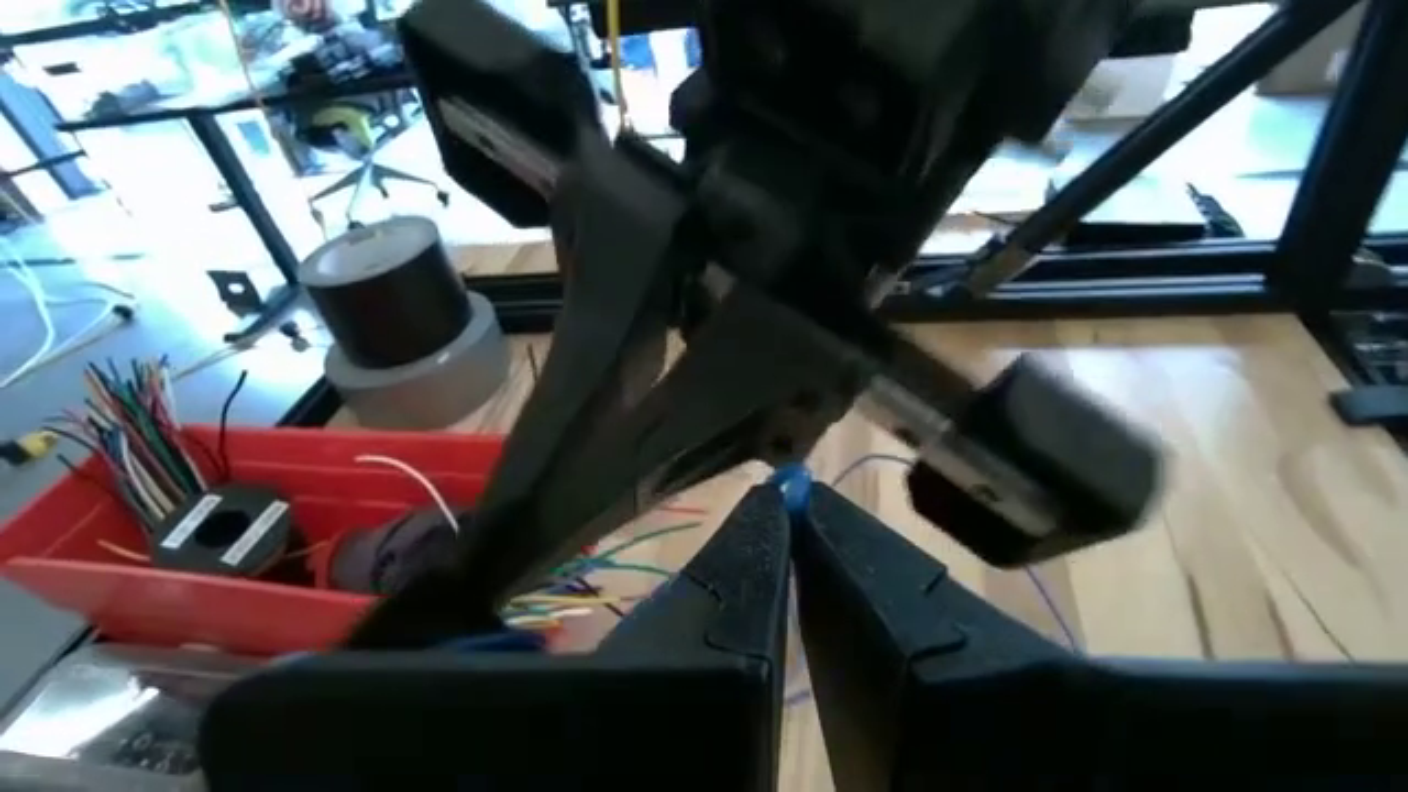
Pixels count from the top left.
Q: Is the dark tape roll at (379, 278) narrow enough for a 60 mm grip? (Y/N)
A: N
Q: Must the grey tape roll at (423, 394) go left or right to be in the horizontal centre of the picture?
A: right
